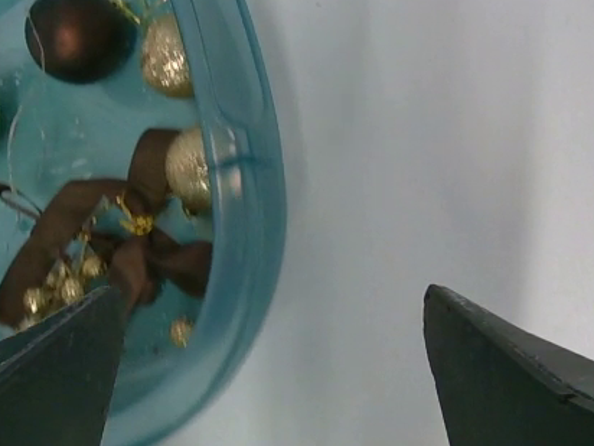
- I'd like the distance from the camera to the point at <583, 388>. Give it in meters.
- 0.080 meters, roughly.
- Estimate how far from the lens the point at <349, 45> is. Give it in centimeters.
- Approximately 25.3 centimeters.
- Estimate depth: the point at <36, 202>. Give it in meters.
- 0.315 meters, roughly.
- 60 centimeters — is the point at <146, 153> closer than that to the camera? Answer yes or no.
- Yes
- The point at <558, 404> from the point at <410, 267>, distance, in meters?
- About 0.155 meters.
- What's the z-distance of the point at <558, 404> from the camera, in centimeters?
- Estimated at 7.9 centimeters.
